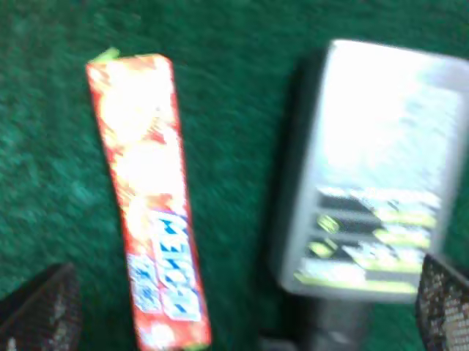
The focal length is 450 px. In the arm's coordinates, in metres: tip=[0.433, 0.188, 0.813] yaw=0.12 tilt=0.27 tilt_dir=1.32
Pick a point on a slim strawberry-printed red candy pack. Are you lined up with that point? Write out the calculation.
Slim strawberry-printed red candy pack: at (133, 88)
Spot straight below the gripper: (218, 219)
Error right in the picture ~ -0.034 m
Error up in the picture ~ 0.054 m
Picture right, in the arm's axes = (cos(yaw), sin(yaw)) = (cos(0.12), sin(0.12)) = (0.993, 0.120)
Picture up, in the arm's axes = (-sin(yaw), cos(yaw)) = (-0.120, 0.993)
Move = error right * picture right + error up * picture up = -0.034 * (0.993, 0.120) + 0.054 * (-0.120, 0.993) = (-0.040, 0.050) m
Target = tip + move = (0.433, 0.188) + (-0.040, 0.050) = (0.393, 0.238) m
Length of the move = sqrt((-0.040)**2 + 0.050**2) = 0.064 m
Lined up (within 0.02 m)? 0.064 >= 0.02, so no
